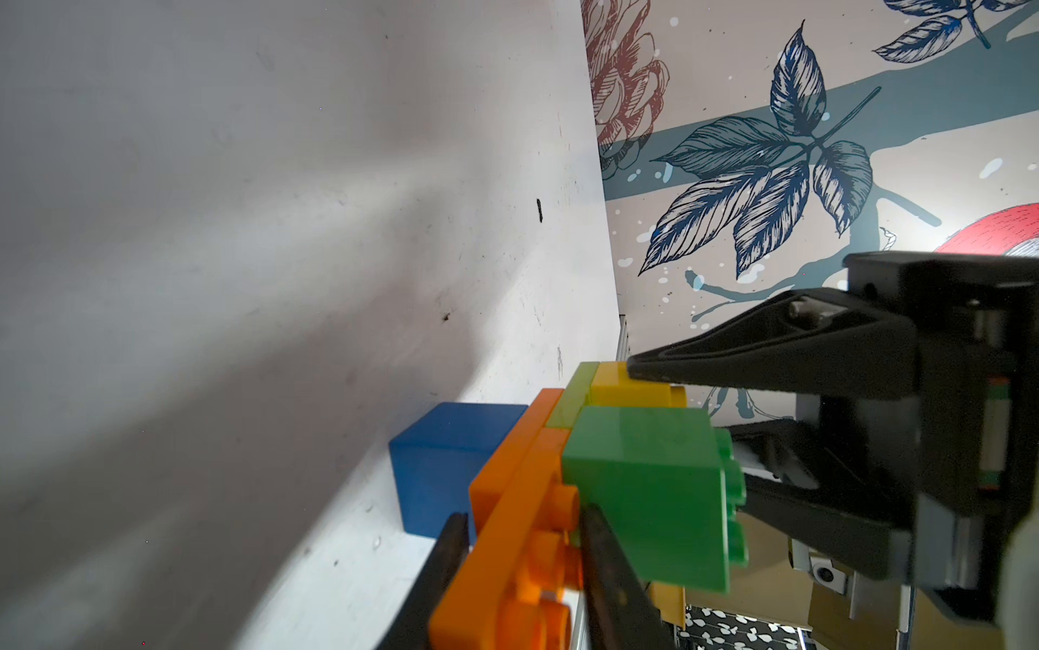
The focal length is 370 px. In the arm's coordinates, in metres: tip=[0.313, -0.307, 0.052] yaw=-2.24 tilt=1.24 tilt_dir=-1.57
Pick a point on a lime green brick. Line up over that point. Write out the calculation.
Lime green brick: at (572, 394)
Going straight down, the gripper lands at: (518, 524)
Gap right in the image ≈ 0.035 m
Gap up in the image ≈ 0.030 m
Image right, in the arm's axes = (cos(yaw), sin(yaw)) = (cos(-2.24), sin(-2.24)) = (-0.620, -0.784)
Image up, in the arm's axes = (-sin(yaw), cos(yaw)) = (0.784, -0.620)
Move = gap right * image right + gap up * image up = 0.035 * (-0.620, -0.784) + 0.030 * (0.784, -0.620) = (0.002, -0.046) m
New position = tip + move = (0.313, -0.307) + (0.002, -0.046) = (0.315, -0.353) m
Length of the move = sqrt(0.002^2 + (-0.046)^2) = 0.046 m
Lined up before the move (within 0.02 m)? 0.046 >= 0.02, so no
